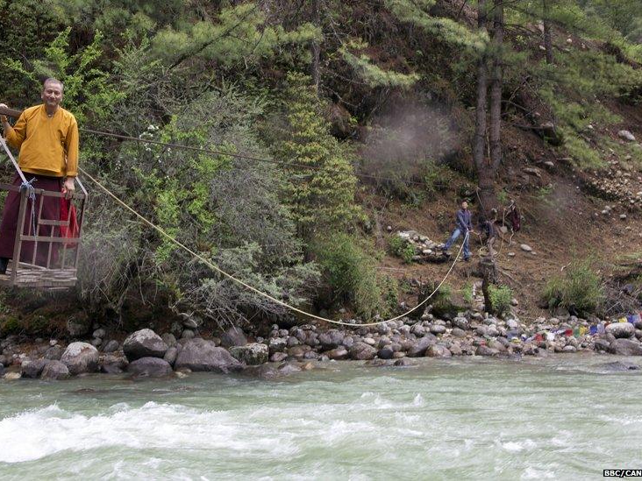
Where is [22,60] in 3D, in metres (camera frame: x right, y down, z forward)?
(-5.73, -3.45, 14.97)

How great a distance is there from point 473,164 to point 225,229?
9.36m

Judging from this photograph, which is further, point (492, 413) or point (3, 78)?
point (3, 78)

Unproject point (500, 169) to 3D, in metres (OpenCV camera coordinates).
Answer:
(4.54, -1.80, 20.32)

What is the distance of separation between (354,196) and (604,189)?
283 inches

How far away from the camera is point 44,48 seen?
44.9 feet

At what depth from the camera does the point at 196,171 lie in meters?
12.5

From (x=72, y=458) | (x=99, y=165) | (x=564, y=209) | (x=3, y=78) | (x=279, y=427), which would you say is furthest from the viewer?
(x=564, y=209)

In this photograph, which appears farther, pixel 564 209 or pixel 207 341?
pixel 564 209

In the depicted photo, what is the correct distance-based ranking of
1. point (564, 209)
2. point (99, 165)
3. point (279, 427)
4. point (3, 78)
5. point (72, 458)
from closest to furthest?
1. point (72, 458)
2. point (279, 427)
3. point (99, 165)
4. point (3, 78)
5. point (564, 209)

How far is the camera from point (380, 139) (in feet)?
61.3

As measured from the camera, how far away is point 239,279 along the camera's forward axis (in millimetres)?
12174

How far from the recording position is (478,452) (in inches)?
262

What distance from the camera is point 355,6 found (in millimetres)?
20107

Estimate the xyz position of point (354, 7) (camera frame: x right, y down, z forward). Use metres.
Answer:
(0.85, -5.89, 20.09)

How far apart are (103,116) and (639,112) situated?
712 inches

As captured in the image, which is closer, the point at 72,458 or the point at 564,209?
the point at 72,458

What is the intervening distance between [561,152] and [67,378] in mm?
15074

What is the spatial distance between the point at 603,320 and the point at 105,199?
9.28 m

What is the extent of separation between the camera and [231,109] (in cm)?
1337

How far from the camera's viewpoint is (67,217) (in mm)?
7453

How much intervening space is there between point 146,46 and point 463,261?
7908mm

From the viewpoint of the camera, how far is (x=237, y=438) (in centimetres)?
725
